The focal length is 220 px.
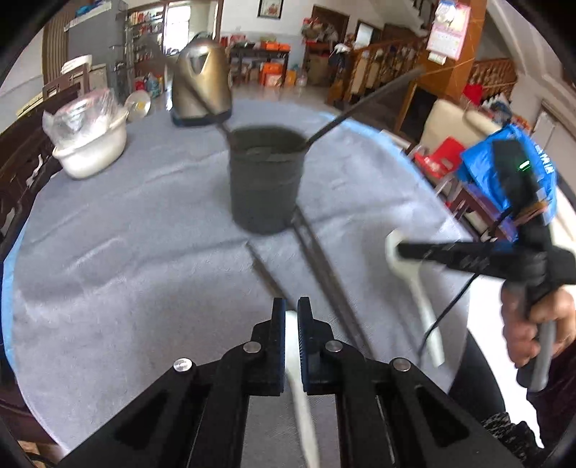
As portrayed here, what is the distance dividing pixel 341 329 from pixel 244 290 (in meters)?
0.10

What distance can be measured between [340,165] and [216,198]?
0.23 m

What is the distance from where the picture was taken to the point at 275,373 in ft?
0.22

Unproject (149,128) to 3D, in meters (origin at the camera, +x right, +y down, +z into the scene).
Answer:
(-0.348, -0.302, 0.421)

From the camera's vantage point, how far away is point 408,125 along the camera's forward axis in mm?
1766

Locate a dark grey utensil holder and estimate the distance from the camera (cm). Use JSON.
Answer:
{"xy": [265, 179], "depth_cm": 20.1}

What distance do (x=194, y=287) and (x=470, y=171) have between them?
55.74 inches

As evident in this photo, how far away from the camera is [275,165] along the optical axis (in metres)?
0.19

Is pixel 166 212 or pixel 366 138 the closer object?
pixel 166 212

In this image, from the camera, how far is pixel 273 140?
21.5 centimetres

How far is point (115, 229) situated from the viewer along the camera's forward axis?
0.23m

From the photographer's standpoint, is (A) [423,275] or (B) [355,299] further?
(A) [423,275]

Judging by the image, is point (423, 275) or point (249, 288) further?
point (423, 275)

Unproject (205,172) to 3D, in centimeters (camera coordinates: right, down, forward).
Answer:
(-12.8, -11.8, 31.6)

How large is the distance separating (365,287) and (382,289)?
0.02 m

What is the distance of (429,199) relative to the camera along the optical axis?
343 mm

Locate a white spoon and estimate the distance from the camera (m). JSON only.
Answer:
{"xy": [301, 396], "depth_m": 0.152}

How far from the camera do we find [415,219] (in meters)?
0.31

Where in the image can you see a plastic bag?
[90,136]

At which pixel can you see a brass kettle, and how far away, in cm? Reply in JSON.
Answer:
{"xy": [201, 86], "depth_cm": 36.1}

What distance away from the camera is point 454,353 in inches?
7.23
